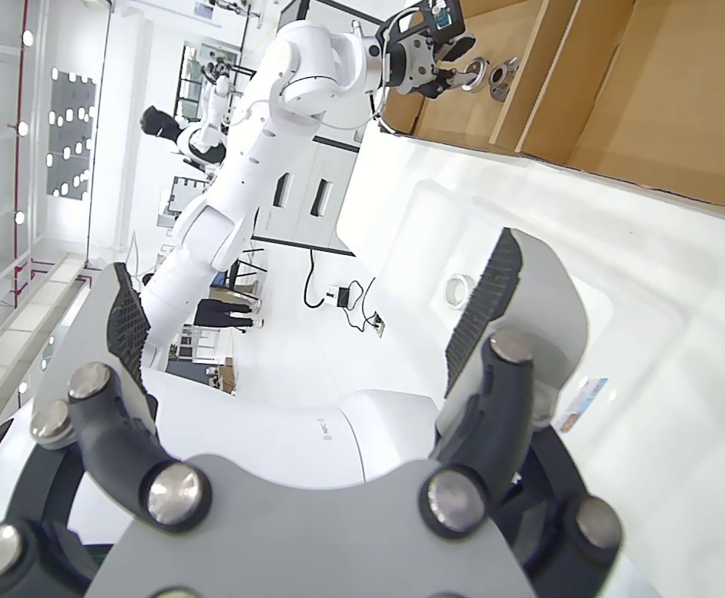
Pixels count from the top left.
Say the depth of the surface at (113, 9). 433.0 centimetres.
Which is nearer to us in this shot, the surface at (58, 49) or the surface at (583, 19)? The surface at (583, 19).
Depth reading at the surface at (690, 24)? 29.5 centimetres.
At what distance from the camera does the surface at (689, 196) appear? 30.2 centimetres.
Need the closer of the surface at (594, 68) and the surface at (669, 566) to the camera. The surface at (669, 566).
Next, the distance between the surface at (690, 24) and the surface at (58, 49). 704.5 centimetres.
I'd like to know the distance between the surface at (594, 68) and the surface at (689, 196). 16.0 centimetres.
